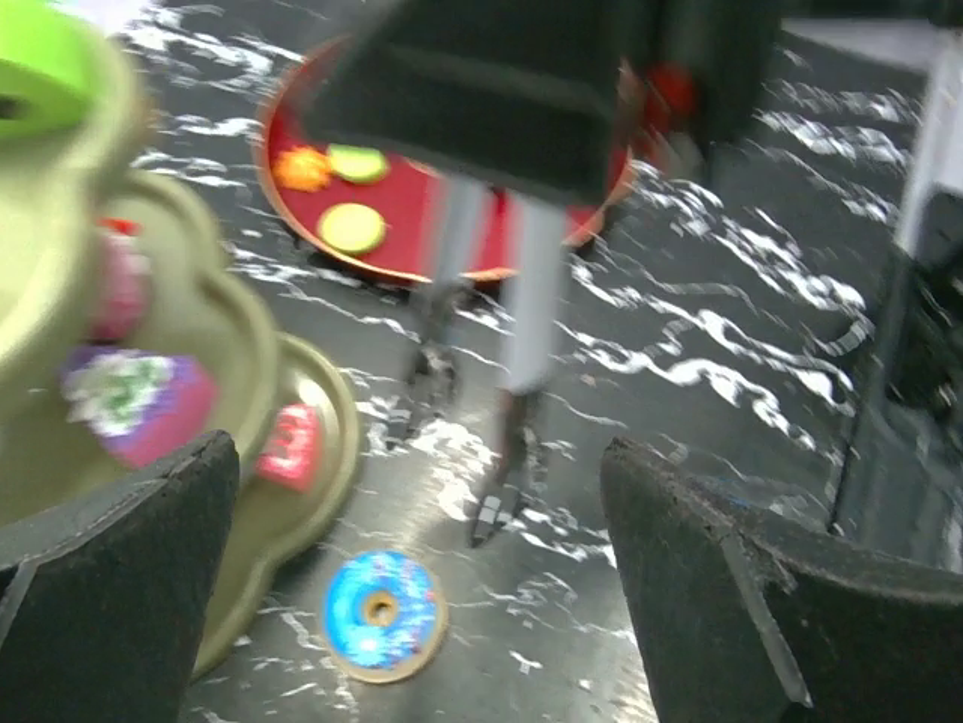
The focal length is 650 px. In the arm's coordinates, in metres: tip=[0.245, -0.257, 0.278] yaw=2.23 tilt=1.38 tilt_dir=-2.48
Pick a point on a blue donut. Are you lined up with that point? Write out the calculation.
Blue donut: pixel (381, 612)
Where the gripper would land if lowered vertically: (428, 606)
Offset right in the picture: about -0.027 m
Offset up in the picture: about -0.002 m
Picture right, in the arm's axes = (cos(yaw), sin(yaw)) = (cos(2.23), sin(2.23)) = (-0.612, 0.790)
Picture up, in the arm's axes = (-sin(yaw), cos(yaw)) = (-0.790, -0.612)
Move = offset right * picture right + offset up * picture up = -0.027 * (-0.612, 0.790) + (-0.002) * (-0.790, -0.612) = (0.018, -0.020) m
New position = tip + move = (0.245, -0.257) + (0.018, -0.020) = (0.263, -0.277) m
Distance to move = sqrt(0.018^2 + (-0.020)^2) = 0.027 m
Lined up (within 0.02 m)? 0.027 >= 0.02, so no
